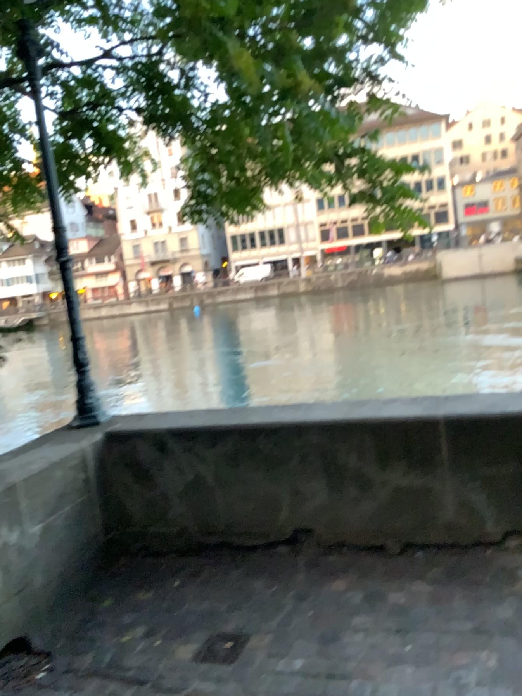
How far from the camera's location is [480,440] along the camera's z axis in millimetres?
3034

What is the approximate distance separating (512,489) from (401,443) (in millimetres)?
565

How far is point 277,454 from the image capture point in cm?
341

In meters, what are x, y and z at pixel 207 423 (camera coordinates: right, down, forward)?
(-0.31, 0.44, 3.60)

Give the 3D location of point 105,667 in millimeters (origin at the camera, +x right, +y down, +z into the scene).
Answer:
(-674, 1381, 2698)

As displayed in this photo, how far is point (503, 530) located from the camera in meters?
3.09

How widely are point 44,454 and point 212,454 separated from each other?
36.2 inches

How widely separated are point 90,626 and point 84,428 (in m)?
1.11

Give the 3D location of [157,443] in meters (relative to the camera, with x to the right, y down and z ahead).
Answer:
(-0.61, 0.56, 3.63)

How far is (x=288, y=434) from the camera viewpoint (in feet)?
11.0

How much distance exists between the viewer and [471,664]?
230 centimetres

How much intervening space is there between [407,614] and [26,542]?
69.9 inches

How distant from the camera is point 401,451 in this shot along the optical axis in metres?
3.18

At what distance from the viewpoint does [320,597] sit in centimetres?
292

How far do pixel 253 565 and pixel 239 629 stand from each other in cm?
58

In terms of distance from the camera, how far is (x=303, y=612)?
282cm

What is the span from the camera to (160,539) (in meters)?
3.67

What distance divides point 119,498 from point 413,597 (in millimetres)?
1793
